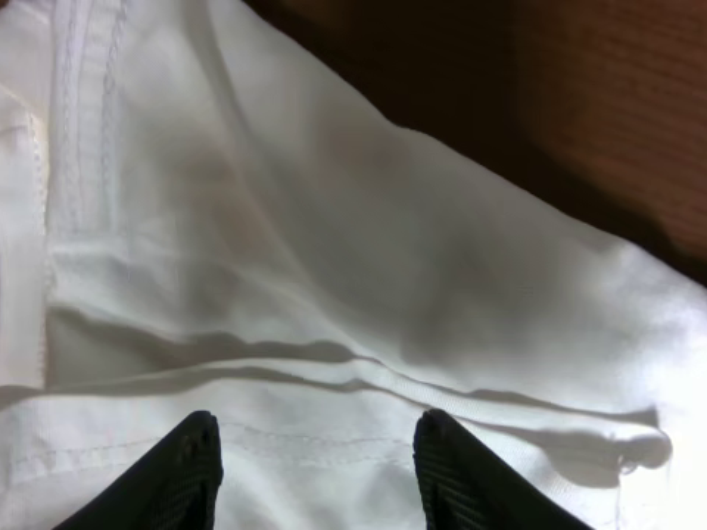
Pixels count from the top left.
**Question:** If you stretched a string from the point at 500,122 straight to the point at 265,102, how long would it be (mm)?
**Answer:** About 61mm.

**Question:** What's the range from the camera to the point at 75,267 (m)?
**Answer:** Somewhere near 0.116m.

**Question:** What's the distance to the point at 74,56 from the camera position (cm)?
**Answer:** Estimated at 10.5cm.

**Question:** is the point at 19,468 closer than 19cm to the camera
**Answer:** yes

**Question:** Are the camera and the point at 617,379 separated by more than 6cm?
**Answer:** yes

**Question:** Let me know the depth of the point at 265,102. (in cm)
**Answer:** Roughly 11.7cm.

